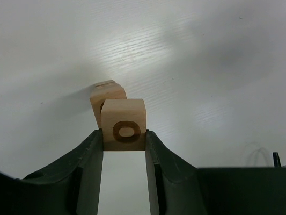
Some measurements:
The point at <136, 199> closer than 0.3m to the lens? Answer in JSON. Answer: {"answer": false}
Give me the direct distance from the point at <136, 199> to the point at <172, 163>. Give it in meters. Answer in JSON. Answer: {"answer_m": 0.344}
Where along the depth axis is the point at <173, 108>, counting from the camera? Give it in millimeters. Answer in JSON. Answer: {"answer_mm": 377}
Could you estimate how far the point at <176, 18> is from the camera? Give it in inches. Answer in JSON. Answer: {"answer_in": 13.7}
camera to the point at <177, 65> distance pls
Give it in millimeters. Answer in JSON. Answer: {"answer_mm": 364}
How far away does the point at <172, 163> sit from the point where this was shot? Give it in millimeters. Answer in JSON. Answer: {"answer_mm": 86}
